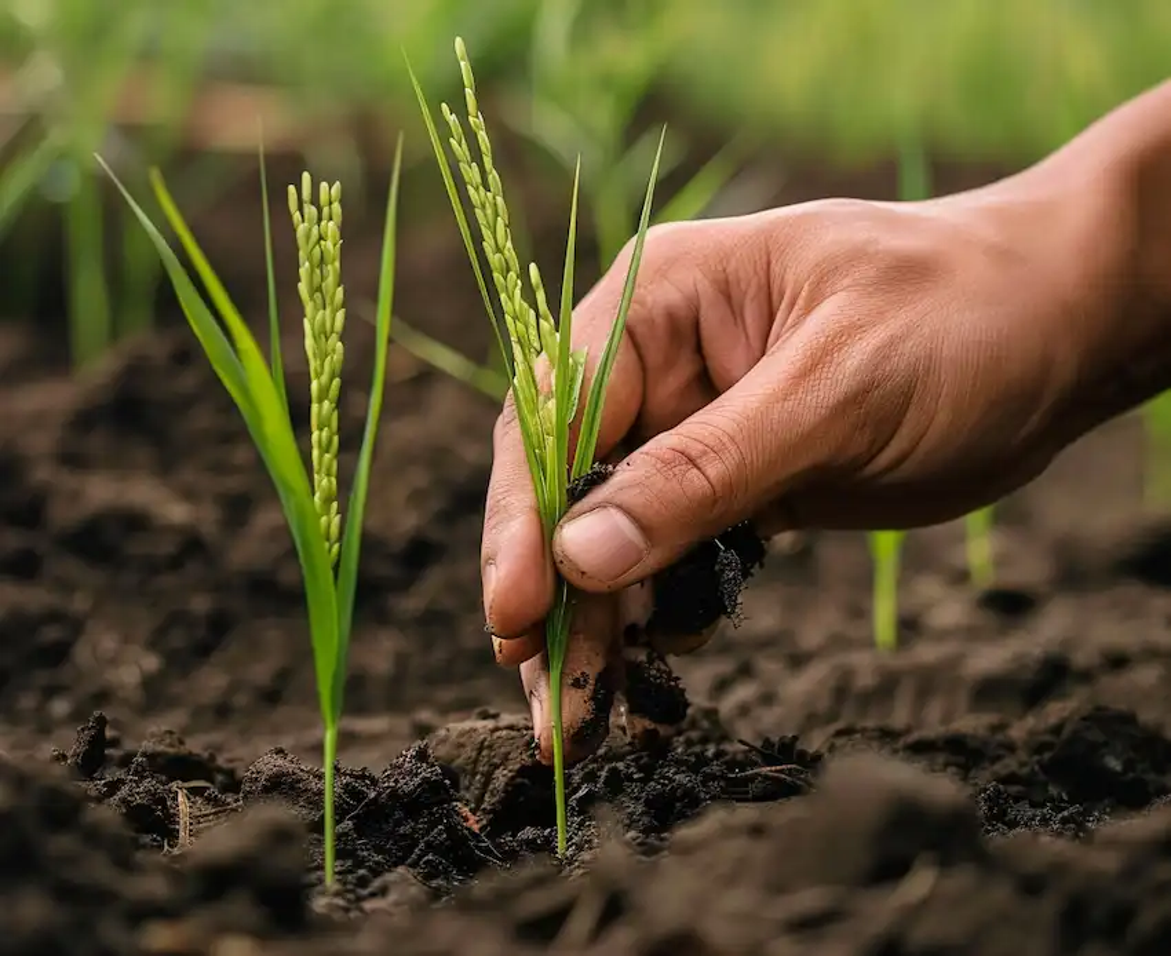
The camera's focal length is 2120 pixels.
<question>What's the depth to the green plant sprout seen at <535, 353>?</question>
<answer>That's 0.446 metres.</answer>
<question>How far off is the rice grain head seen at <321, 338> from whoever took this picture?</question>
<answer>Looks like 0.425 metres.</answer>
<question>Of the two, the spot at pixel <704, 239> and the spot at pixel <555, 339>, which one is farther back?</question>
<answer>The spot at pixel <704, 239> is more distant.</answer>
